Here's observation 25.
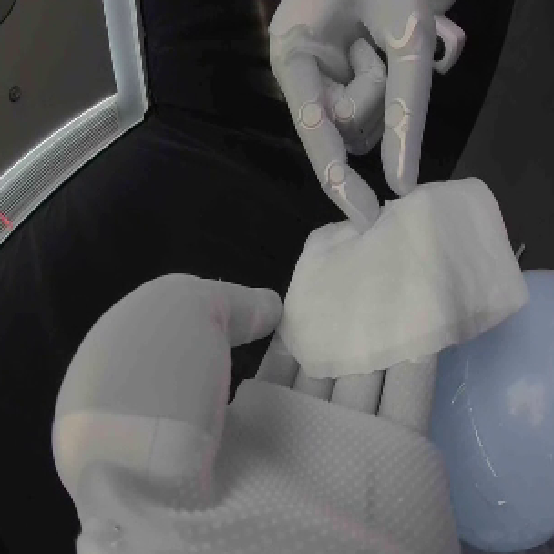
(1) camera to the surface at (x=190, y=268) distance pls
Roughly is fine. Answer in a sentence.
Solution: The camera sees the surface at (x=190, y=268) at a depth of 770 mm.
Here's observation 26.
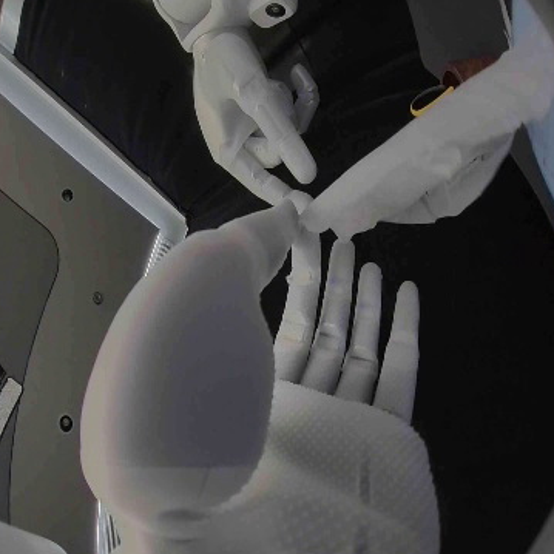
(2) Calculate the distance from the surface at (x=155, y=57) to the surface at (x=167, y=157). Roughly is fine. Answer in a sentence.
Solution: The surface at (x=167, y=157) lies at a distance from the surface at (x=155, y=57) of about 483 mm.
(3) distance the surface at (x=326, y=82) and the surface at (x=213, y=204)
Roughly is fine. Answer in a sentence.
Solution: The surface at (x=326, y=82) and the surface at (x=213, y=204) are 838 mm apart.
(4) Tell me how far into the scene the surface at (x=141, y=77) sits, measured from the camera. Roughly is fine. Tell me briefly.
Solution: The surface at (x=141, y=77) sits 772 mm from the camera.
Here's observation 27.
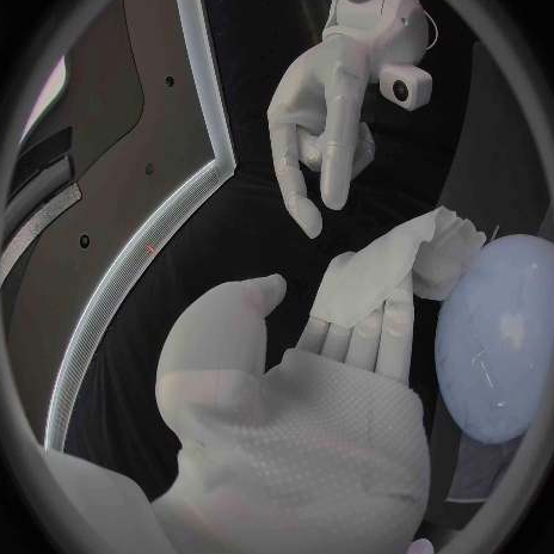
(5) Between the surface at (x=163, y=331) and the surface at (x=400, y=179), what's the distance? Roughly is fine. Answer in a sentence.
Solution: The segment joining the surface at (x=163, y=331) and the surface at (x=400, y=179) has a length of 1519 mm.
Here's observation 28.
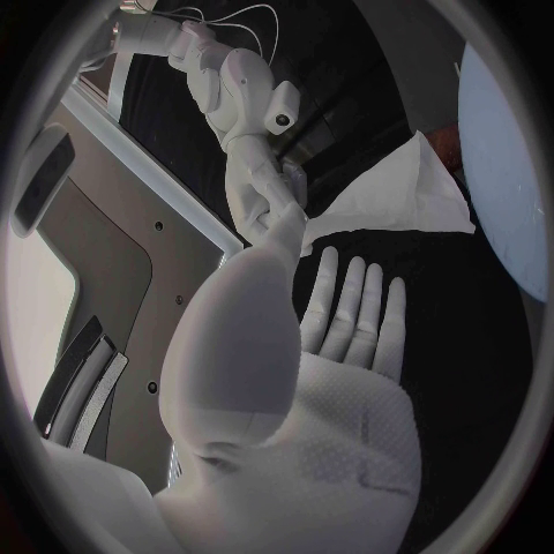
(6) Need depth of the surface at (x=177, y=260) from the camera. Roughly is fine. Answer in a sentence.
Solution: The surface at (x=177, y=260) appears at a camera distance of 1213 mm.
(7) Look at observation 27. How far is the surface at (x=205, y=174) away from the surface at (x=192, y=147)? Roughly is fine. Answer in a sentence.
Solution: The Euclidean distance from the surface at (x=205, y=174) to the surface at (x=192, y=147) measures 217 mm.
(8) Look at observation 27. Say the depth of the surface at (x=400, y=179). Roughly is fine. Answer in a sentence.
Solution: Looking through the camera, the surface at (x=400, y=179) is about 708 mm away.
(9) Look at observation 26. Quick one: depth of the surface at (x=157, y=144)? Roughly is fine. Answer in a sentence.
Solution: Measured from the camera, the surface at (x=157, y=144) is 1039 mm away.
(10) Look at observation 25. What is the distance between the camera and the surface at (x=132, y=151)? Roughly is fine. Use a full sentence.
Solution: The camera's distance to the surface at (x=132, y=151) comes out to 1052 mm.
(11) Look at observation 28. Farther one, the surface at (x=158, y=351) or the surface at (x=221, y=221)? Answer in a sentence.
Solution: As for the surface at (x=158, y=351) and the surface at (x=221, y=221), the farther away is the surface at (x=221, y=221).
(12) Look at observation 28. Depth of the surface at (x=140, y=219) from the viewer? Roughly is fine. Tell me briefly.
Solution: The surface at (x=140, y=219) sits 1065 mm from the camera.
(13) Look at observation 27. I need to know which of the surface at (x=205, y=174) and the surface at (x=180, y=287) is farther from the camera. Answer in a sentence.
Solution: From the camera's viewpoint, the farther of the surface at (x=205, y=174) and the surface at (x=180, y=287) is the surface at (x=205, y=174).
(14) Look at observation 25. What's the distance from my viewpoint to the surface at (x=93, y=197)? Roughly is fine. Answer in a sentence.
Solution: The surface at (x=93, y=197) has a depth from the camera of 891 mm.
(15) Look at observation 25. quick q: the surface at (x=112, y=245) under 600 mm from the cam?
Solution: no
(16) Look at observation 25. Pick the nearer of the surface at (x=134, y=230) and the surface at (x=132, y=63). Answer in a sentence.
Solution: Comparing how far the surface at (x=134, y=230) and the surface at (x=132, y=63) are from the camera, the nearer is the surface at (x=134, y=230).
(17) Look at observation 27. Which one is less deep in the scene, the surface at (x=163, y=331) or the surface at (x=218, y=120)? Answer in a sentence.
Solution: Looking at the surface at (x=163, y=331) and the surface at (x=218, y=120), the camera sits closer to the surface at (x=163, y=331).
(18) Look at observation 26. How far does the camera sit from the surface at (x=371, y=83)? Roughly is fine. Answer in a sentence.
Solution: Seen from the camera, the surface at (x=371, y=83) lies at a depth of 711 mm.
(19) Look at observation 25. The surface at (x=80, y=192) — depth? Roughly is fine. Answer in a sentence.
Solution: Judging by eye, the surface at (x=80, y=192) is 900 mm from the camera.
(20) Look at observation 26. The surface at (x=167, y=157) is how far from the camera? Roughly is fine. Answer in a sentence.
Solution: The distance from the camera to the surface at (x=167, y=157) is 1090 mm.
